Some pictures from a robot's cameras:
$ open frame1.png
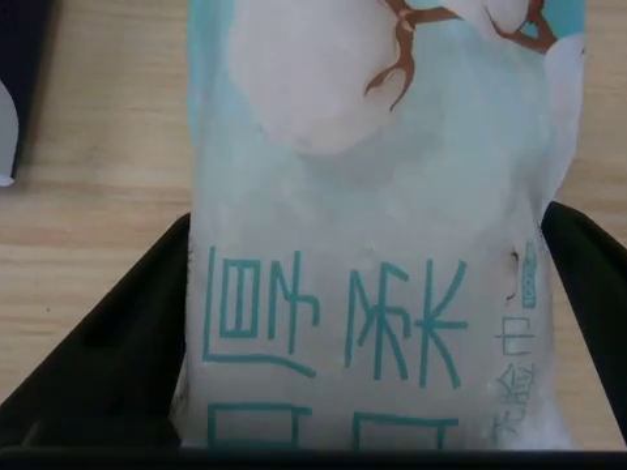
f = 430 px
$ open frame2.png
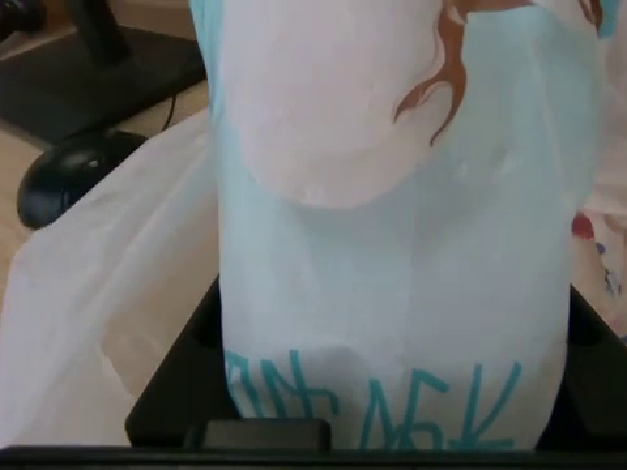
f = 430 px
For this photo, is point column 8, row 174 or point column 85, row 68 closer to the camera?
Out of point column 8, row 174 and point column 85, row 68, closest to the camera is point column 8, row 174.
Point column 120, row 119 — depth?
From where the picture was taken, point column 120, row 119 is about 0.379 meters away.
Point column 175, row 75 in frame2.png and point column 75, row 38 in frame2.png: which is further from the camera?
Given point column 175, row 75 in frame2.png and point column 75, row 38 in frame2.png, the farther one from the lens is point column 75, row 38 in frame2.png.
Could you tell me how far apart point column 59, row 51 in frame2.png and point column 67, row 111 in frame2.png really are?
The distance of point column 59, row 51 in frame2.png from point column 67, row 111 in frame2.png is about 0.143 meters.
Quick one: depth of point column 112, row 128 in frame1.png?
Seen from the camera, point column 112, row 128 in frame1.png lies at a depth of 0.170 meters.
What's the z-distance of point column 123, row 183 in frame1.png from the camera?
The estimated depth of point column 123, row 183 in frame1.png from the camera is 0.169 meters.
